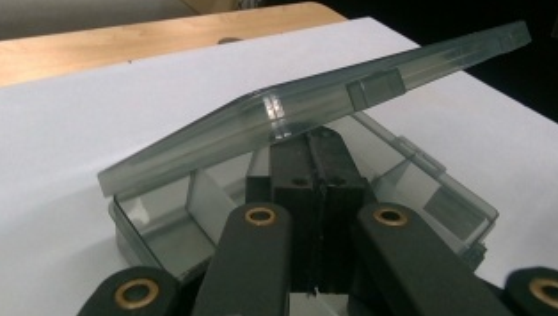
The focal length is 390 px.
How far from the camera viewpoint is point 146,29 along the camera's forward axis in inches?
17.11

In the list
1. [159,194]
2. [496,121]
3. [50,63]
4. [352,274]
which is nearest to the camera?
[352,274]

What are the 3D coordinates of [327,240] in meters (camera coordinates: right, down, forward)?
(0.010, 0.017, 0.078)

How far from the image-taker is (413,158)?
0.28 meters

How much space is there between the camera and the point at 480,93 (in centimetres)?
49.1

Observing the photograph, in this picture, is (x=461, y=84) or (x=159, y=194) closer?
(x=159, y=194)

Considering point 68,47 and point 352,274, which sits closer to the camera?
point 352,274

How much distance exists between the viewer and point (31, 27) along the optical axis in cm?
156.1

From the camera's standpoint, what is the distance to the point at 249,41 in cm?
43.2

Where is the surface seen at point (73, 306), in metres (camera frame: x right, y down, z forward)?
(-0.098, 0.071, 0.179)

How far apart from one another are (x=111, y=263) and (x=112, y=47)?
27.0 cm

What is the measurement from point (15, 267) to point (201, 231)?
0.314 ft

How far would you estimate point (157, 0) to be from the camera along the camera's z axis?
2036 millimetres

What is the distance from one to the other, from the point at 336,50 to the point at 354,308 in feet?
1.42

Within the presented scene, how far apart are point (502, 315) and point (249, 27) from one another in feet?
1.65

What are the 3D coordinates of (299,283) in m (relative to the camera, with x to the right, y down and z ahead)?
(0.004, 0.026, 0.079)

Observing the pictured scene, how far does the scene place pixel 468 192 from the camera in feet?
0.87

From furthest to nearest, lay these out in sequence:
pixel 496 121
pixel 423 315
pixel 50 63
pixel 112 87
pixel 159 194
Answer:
pixel 496 121 → pixel 50 63 → pixel 112 87 → pixel 159 194 → pixel 423 315

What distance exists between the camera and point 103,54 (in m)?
0.38

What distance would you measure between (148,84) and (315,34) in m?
0.25

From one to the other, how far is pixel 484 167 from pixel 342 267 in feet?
1.11

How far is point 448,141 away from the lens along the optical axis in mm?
386

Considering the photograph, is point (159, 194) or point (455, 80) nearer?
point (159, 194)
